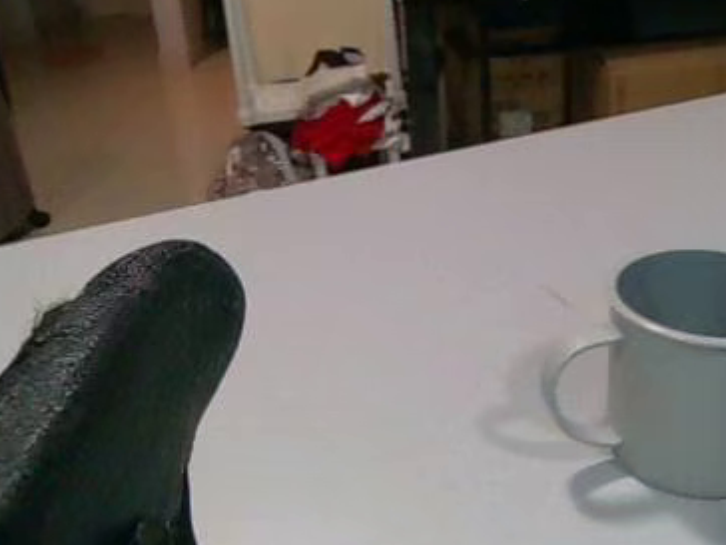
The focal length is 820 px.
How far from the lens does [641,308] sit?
34.8 cm

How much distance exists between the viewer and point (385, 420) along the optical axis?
1.274 ft

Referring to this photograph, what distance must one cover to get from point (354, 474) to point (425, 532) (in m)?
0.045

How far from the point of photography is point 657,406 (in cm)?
31.9

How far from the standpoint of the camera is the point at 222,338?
10.0 centimetres

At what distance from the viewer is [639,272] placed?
0.344 meters

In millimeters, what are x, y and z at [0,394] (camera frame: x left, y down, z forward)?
(30, 10, 69)

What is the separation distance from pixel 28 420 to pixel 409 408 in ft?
1.101

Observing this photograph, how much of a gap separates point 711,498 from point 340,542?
151 millimetres

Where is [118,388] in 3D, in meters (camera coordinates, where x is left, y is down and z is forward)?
(0.021, 0.010, 0.072)

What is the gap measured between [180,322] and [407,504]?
0.275m

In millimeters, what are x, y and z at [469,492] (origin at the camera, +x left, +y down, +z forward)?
(-45, 92, 346)

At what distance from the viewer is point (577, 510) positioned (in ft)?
1.089

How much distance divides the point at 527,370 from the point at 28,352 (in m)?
0.356

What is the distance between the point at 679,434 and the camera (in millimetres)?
317

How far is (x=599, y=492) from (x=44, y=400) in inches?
12.13

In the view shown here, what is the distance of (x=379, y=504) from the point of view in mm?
344

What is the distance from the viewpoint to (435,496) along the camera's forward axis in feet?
1.134
